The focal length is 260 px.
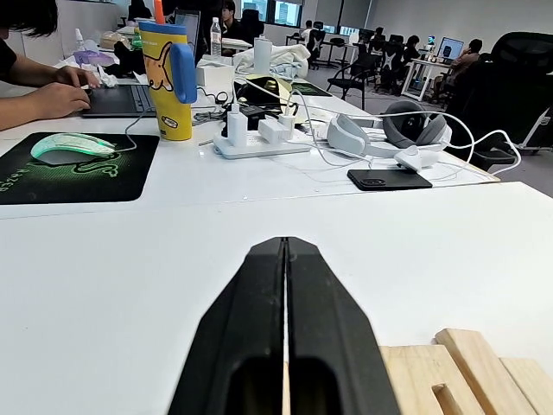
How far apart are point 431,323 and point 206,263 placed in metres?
0.246

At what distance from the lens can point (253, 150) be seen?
54.7 centimetres

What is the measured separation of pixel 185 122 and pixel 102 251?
1.217 ft

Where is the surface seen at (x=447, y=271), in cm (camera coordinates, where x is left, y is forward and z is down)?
(-20.9, 33.3, 5.6)

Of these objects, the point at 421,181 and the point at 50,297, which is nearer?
the point at 50,297

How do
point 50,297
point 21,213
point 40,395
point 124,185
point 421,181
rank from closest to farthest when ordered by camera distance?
point 40,395
point 50,297
point 21,213
point 124,185
point 421,181

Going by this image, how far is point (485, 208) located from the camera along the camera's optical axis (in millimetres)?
485

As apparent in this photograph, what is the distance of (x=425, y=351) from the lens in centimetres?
21.5

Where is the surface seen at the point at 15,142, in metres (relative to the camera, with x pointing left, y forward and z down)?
(0.500, 0.484, -0.159)

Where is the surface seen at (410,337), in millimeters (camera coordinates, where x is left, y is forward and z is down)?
(-122, 249, 105)

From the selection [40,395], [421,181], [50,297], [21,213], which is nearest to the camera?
[40,395]

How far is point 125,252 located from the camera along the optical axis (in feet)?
0.973

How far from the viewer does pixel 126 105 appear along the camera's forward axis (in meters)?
0.698

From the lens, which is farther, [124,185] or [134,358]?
[124,185]

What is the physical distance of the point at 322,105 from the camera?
1.010 metres

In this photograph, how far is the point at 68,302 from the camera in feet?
0.788

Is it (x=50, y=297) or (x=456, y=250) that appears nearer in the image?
(x=50, y=297)

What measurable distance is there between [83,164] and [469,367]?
1.916ft

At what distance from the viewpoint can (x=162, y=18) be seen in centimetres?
46.3

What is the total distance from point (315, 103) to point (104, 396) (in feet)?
3.450

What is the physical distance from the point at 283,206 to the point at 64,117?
0.590 meters

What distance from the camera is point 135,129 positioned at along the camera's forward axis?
599 mm

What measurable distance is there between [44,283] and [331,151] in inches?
22.51
